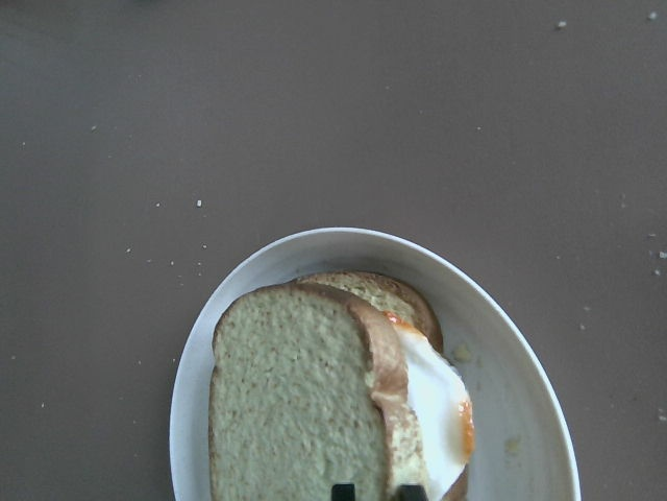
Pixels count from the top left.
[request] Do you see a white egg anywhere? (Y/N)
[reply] Y
